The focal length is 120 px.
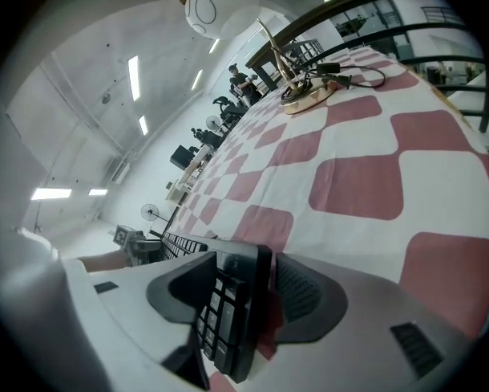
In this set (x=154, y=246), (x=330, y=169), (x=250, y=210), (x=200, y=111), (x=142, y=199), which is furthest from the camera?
(x=200, y=111)

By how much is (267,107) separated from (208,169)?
393mm

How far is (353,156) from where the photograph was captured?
10.1 cm

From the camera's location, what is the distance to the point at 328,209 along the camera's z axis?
100 millimetres

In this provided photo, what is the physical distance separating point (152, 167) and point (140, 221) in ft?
8.150

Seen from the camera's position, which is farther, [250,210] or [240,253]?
[250,210]

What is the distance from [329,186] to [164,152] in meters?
6.522

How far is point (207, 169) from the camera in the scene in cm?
58.9

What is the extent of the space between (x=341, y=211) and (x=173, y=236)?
0.864 ft

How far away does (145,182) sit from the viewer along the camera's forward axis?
15.004 feet

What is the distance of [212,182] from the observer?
40.3 centimetres

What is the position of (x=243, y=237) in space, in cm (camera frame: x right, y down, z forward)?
(-0.2, 5.7, 16.2)

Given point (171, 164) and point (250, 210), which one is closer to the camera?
point (250, 210)

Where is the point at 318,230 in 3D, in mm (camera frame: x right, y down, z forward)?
(67, 32, 97)

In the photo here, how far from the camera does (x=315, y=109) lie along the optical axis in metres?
0.195

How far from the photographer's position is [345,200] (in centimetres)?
9.1

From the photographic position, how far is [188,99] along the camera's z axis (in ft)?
17.242
